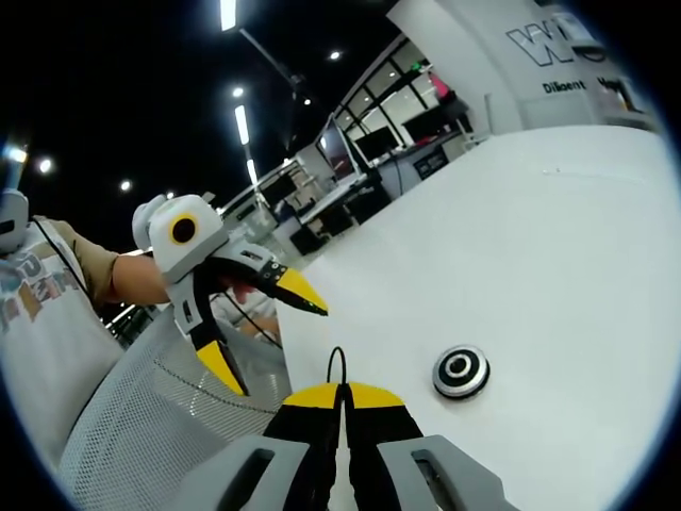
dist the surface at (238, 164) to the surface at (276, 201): 132 centimetres
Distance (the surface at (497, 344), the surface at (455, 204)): 33 centimetres
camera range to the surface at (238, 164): 339 centimetres
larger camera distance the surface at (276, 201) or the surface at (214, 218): The surface at (276, 201)
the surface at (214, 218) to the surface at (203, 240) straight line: 2 centimetres
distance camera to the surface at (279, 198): 302 centimetres
